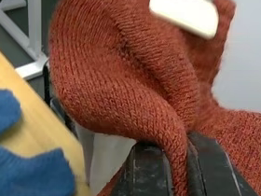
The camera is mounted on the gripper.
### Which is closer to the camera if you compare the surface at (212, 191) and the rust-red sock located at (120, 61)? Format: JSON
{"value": "surface at (212, 191)"}

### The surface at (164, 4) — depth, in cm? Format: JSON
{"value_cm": 11.0}

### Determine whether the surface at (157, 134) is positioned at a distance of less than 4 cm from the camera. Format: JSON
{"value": false}

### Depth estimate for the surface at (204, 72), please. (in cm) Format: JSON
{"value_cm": 12.7}

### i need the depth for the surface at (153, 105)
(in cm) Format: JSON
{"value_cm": 9.3}

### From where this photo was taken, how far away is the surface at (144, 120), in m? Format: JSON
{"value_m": 0.090}

